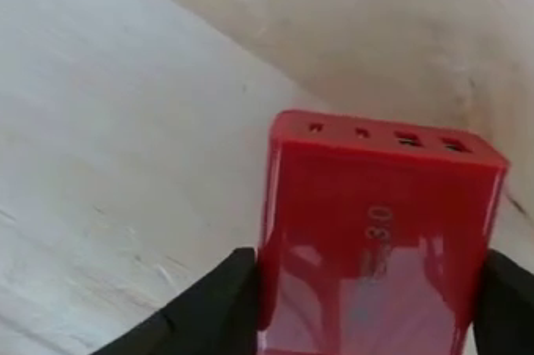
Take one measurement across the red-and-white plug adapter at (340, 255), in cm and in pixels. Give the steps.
True size ≈ 4.1 cm
Opposite edges: (261, 246), (477, 273)
Size in pixels = √((477 - 261)² + (273 - 246)²) = 218 px
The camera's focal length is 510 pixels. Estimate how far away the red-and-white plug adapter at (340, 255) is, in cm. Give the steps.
Distance = focal length · true size / size in pixels = 510 · 4.1 / 218 = 9.6 cm
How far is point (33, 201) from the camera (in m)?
0.12
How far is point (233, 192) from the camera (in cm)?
11.6
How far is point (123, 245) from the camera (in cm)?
12.2
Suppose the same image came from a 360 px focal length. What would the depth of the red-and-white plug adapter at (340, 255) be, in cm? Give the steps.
Distance = focal length · true size / size in pixels = 360 · 4.1 / 218 = 6.8 cm
